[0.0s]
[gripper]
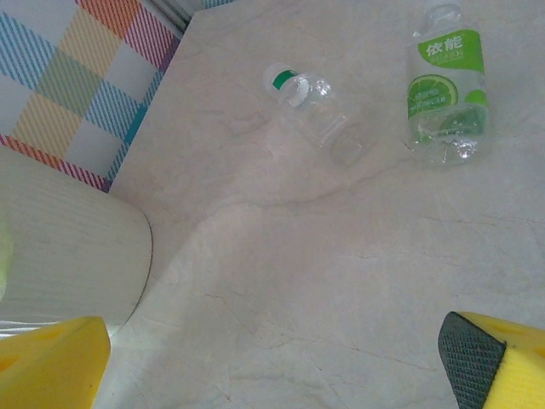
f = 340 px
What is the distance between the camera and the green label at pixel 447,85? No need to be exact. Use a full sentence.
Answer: The distance from the camera to the green label at pixel 447,85 is 26 cm.
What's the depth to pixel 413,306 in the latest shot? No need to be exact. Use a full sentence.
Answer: Pixel 413,306 in the latest shot is at a depth of 27 cm.
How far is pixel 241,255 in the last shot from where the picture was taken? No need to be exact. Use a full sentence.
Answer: Measured from the camera, pixel 241,255 in the last shot is 39 cm away.
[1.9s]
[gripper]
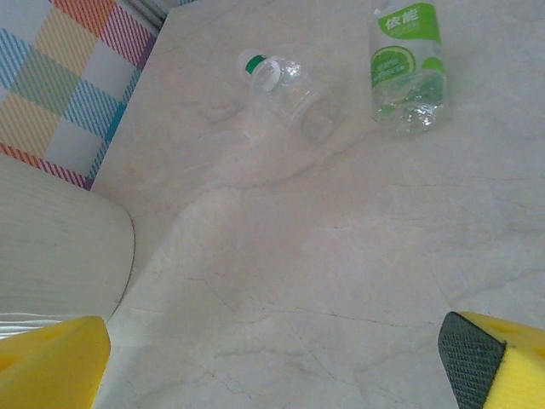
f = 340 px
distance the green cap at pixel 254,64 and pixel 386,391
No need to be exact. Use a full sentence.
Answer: Pixel 386,391 lies at a distance from the green cap at pixel 254,64 of about 35 cm.
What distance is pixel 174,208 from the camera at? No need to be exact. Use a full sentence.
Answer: The camera depth at pixel 174,208 is 47 cm.
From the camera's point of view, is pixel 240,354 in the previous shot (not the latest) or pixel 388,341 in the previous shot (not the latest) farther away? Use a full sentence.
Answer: When pixel 388,341 in the previous shot (not the latest) and pixel 240,354 in the previous shot (not the latest) are compared by camera distance, the farther is pixel 240,354 in the previous shot (not the latest).
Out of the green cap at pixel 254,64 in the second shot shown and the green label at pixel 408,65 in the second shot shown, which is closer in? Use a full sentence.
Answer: The green cap at pixel 254,64 in the second shot shown and the green label at pixel 408,65 in the second shot shown differ in depth, and the closer of them is the green label.
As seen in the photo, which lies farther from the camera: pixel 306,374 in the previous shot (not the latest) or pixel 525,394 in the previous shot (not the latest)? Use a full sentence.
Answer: Of pixel 306,374 in the previous shot (not the latest) and pixel 525,394 in the previous shot (not the latest), the one with the larger depth is pixel 306,374 in the previous shot (not the latest).
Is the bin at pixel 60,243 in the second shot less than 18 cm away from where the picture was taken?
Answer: no
